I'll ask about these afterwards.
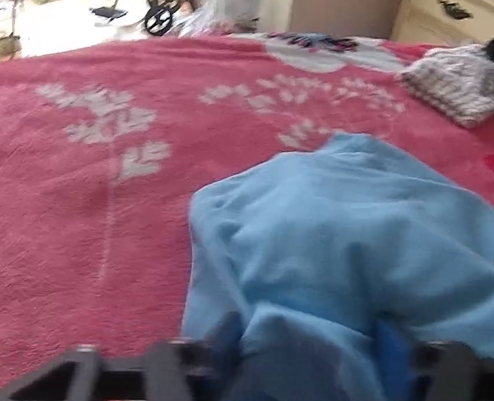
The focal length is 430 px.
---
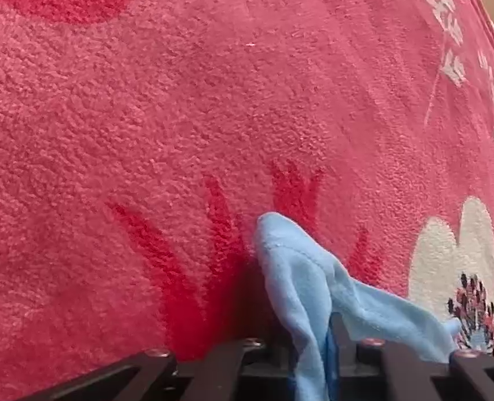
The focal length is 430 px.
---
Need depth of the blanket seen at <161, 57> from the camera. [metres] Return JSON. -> {"estimate_m": 0.136}
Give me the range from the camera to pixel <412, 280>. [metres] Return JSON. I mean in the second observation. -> {"estimate_m": 0.219}
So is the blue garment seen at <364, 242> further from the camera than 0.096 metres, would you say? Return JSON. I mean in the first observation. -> {"estimate": true}
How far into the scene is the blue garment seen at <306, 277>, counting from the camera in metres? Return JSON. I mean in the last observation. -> {"estimate_m": 0.135}
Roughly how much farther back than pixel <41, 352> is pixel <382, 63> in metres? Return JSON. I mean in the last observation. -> {"estimate_m": 0.149}
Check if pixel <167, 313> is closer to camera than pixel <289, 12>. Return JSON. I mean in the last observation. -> {"estimate": true}
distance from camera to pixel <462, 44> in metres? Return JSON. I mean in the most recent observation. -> {"estimate_m": 0.369}
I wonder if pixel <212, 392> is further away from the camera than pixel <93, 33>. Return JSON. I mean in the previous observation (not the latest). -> {"estimate": false}
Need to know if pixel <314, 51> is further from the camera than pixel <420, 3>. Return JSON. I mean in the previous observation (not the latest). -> {"estimate": false}
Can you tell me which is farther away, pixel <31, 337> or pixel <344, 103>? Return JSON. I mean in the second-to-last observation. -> {"estimate": "pixel <344, 103>"}
